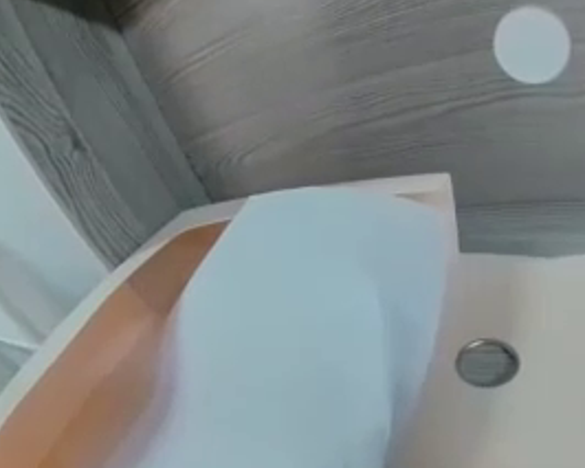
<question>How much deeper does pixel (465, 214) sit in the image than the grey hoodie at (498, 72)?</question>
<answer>not visible</answer>
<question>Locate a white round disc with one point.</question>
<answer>(533, 47)</answer>
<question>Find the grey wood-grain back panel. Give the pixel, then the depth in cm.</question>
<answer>(311, 95), 26.0 cm</answer>
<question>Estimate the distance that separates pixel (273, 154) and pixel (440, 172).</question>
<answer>around 14.3 cm</answer>
